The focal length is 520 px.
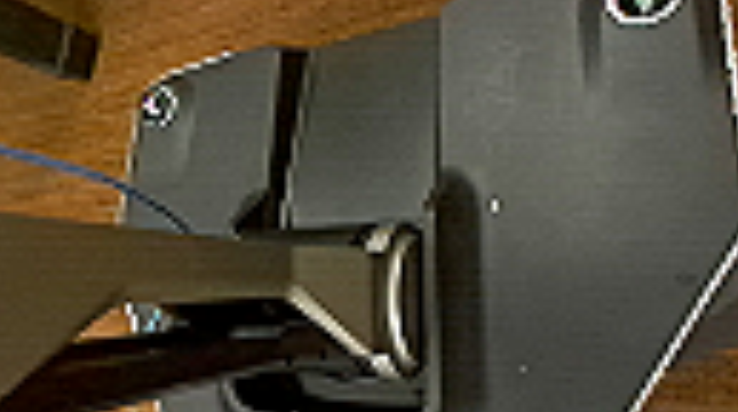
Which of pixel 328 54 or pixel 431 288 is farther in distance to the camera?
pixel 328 54

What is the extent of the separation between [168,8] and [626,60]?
34.89 inches

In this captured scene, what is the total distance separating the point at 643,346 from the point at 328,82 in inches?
16.58

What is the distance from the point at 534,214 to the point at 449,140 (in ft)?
0.339

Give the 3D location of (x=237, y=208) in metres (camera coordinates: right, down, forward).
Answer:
(-0.141, 0.003, 0.559)

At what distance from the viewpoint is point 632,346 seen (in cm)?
36.4

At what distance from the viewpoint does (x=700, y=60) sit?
0.392 m

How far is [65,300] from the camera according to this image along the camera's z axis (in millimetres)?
188

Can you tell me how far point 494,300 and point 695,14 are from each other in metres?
0.272

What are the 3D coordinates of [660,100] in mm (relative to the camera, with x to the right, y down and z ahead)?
(227, -82, 399)

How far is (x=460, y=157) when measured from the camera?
45.5 cm

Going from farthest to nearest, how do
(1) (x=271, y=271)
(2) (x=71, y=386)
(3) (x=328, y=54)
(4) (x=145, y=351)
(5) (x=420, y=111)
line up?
(3) (x=328, y=54), (5) (x=420, y=111), (1) (x=271, y=271), (4) (x=145, y=351), (2) (x=71, y=386)

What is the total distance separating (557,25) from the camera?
44.8 cm

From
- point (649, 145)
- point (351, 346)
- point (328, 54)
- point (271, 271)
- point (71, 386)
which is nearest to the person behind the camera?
point (71, 386)

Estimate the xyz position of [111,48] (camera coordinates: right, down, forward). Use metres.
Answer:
(-0.532, -0.326, 1.086)

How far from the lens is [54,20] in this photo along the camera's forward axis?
3.508 feet

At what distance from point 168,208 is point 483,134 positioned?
377mm

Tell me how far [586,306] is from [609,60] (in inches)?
7.94

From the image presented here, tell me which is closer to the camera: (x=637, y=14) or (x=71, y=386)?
(x=71, y=386)

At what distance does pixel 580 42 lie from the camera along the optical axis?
0.436m

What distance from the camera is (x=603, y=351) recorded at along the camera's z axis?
370 millimetres

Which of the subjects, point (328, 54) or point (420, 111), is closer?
point (420, 111)

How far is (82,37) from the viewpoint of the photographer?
1107 mm
